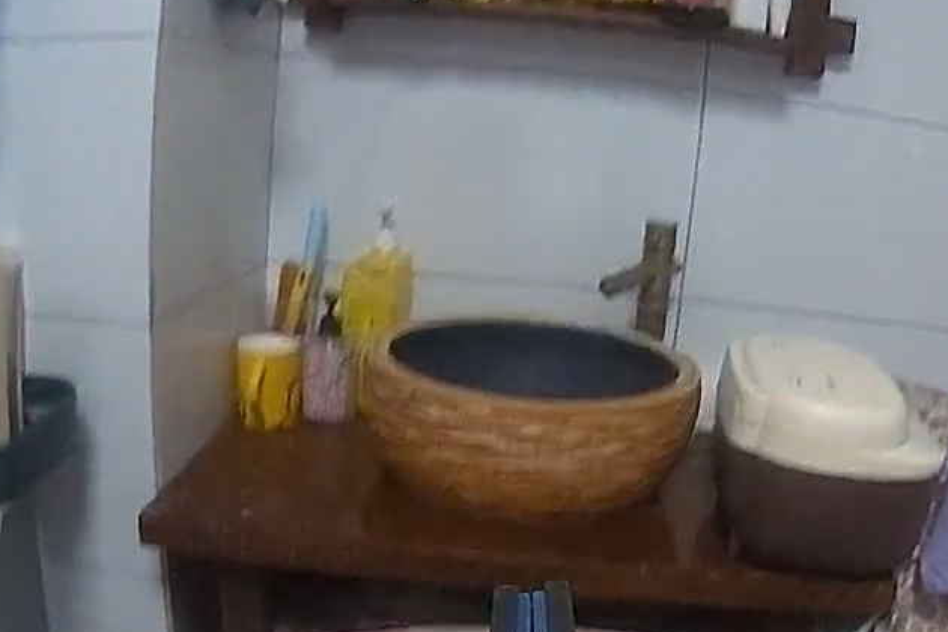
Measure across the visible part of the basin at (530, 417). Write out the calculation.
Real span: about 35.7 cm
Edge pixels: (359, 409), (691, 433)
Apparent span = sqrt((691 - 359)^2 + (433 - 409)^2) = 333 px
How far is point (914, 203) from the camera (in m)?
1.25
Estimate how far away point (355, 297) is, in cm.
121.8
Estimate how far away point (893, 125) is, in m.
1.22
